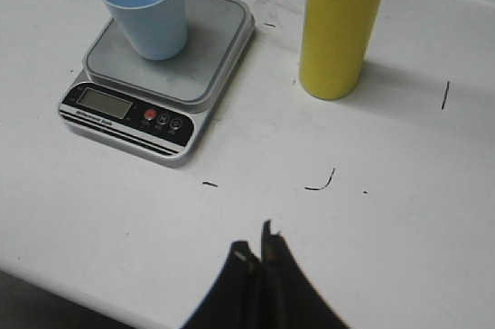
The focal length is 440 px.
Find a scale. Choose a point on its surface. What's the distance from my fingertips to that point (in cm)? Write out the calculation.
Where the fingertips would meet: at (262, 273), depth ≈ 11.7 cm
Scale: at (148, 108), depth ≈ 44.8 cm
Forward = object depth - fingertip depth = 44.8 - 11.7 = 33.1 cm
Right of the fingertips ≈ -10.6 cm
Down from the fingertips ≈ -7.6 cm
Distance = √(forward² + right² + down²) = √(33.1² + (-10.6)² + (-7.6)²) = 35.6 cm
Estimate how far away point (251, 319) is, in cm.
7.9
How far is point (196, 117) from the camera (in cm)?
44.3
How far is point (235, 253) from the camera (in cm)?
10.3
